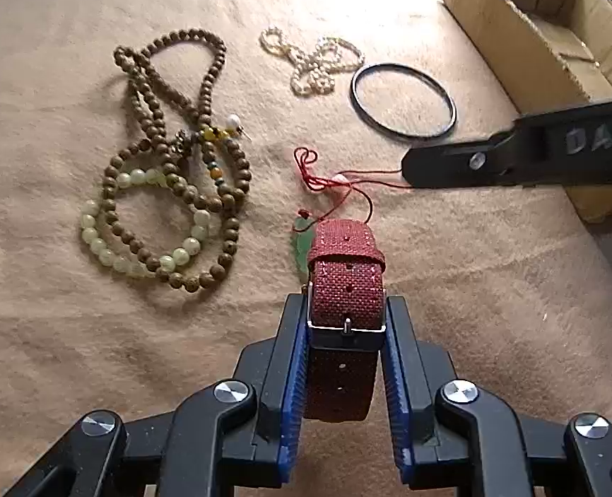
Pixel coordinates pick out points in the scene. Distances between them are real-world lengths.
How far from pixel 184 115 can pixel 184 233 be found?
0.243 ft

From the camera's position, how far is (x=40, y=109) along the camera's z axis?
0.214 m

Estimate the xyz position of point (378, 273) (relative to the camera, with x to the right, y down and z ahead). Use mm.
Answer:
(19, 7, 113)

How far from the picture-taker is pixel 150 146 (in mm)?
209

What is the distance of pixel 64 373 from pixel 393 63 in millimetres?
268

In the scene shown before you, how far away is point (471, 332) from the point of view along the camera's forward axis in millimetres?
193

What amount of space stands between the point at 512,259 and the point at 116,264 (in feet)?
0.649

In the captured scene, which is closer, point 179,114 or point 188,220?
point 188,220

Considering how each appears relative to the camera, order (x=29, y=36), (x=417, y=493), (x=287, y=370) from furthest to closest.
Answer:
(x=29, y=36)
(x=417, y=493)
(x=287, y=370)

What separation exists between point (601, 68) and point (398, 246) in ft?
1.061

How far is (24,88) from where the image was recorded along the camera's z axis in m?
0.219

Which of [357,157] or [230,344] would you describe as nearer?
[230,344]

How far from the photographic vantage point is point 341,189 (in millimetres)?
219

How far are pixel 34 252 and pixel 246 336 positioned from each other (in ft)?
0.356

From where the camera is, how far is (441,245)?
0.699 feet

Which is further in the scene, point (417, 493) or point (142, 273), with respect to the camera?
point (142, 273)

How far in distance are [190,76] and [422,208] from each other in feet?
0.515

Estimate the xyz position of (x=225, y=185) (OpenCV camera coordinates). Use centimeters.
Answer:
(-3.9, -3.0, 20.5)

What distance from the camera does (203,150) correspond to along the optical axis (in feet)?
0.681

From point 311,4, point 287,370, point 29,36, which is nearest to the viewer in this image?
point 287,370

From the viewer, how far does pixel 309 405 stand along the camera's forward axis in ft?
0.390

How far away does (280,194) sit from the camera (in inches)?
8.40

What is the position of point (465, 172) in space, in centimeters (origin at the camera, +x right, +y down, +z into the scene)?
(5.7, -2.7, 14.8)
